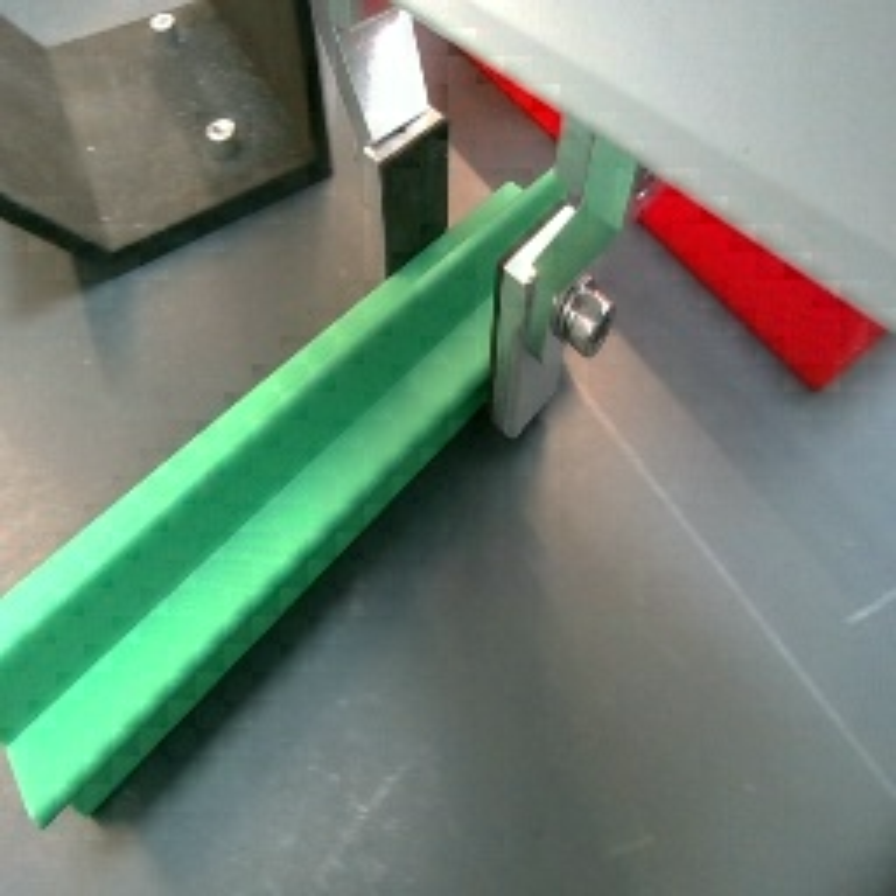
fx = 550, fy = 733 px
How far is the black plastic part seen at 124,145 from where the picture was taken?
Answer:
19.5 centimeters
